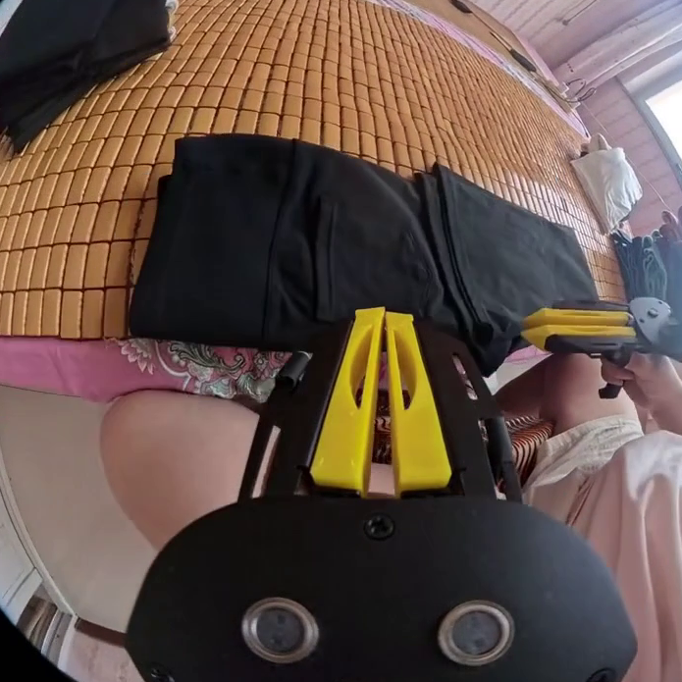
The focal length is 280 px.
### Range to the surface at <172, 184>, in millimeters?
179 mm.

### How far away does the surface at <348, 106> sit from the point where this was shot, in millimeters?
270 mm.

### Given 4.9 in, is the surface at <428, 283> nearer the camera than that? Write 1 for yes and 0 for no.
0

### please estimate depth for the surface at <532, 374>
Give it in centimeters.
52.1 cm.

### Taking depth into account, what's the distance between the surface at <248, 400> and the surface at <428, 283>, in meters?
0.206 m.

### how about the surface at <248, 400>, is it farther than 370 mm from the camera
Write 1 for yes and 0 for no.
0

